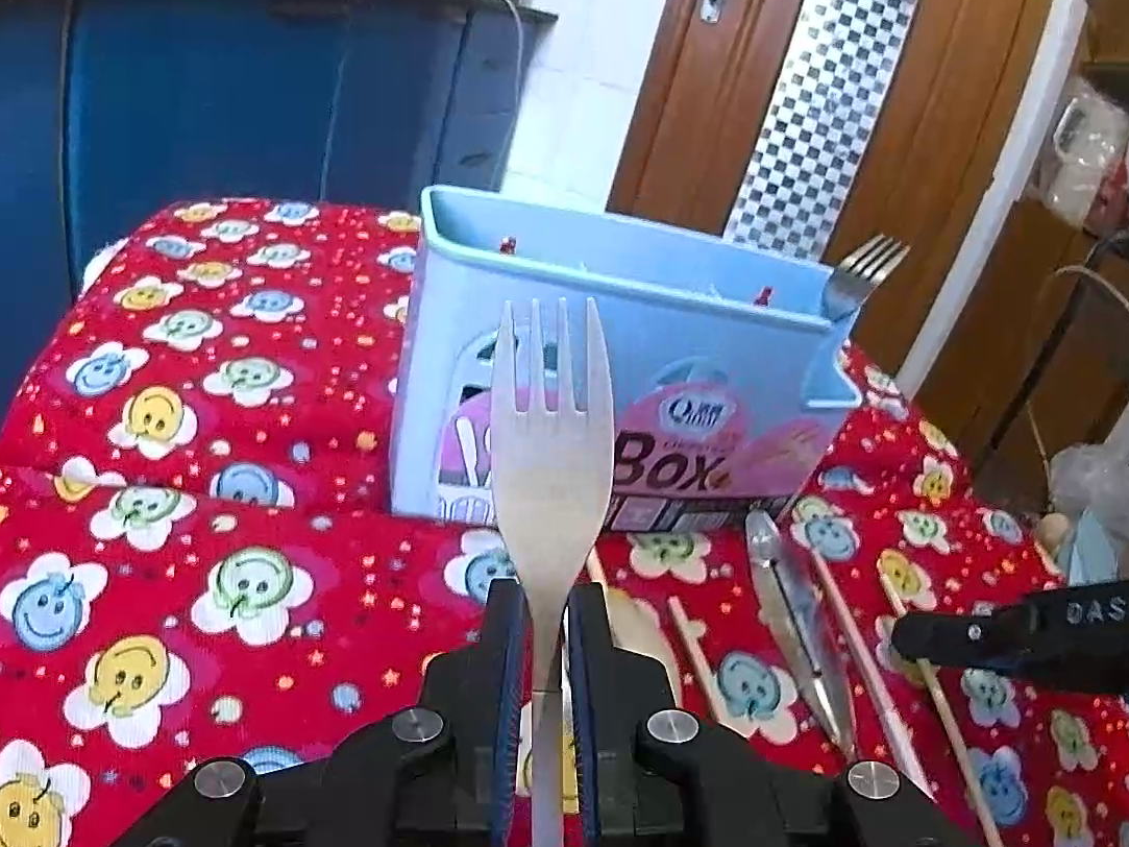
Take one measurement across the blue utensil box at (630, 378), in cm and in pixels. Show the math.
Real size ~ 12.3 cm
Endpoints: (611, 527), (652, 222)
Size in the image = sqrt((652 - 611)**2 + (527 - 222)**2) = 308 px
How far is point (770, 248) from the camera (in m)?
1.50
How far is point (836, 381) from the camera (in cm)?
27.5
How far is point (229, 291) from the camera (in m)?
0.33
